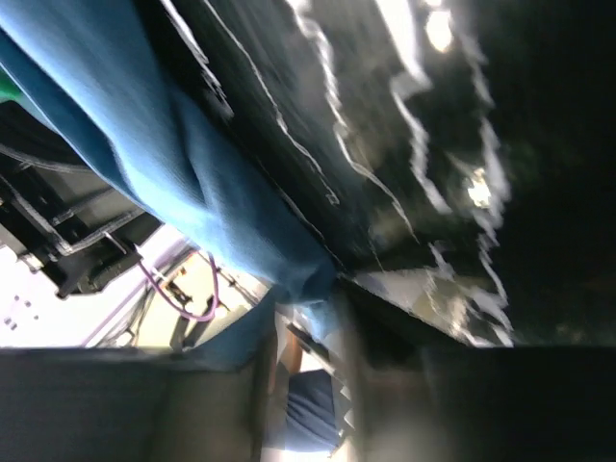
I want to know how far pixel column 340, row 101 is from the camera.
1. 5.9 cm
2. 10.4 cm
1. 5.9 cm
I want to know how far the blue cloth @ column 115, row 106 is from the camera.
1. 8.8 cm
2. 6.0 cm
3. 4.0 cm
1. 8.8 cm
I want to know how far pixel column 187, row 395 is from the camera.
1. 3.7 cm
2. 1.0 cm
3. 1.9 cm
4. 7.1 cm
1. 3.7 cm
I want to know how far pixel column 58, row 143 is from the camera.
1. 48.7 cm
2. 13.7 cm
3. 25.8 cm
3. 25.8 cm
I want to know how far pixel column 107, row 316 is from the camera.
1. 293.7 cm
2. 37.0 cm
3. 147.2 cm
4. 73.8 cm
4. 73.8 cm
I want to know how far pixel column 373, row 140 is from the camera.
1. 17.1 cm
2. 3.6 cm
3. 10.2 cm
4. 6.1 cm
4. 6.1 cm
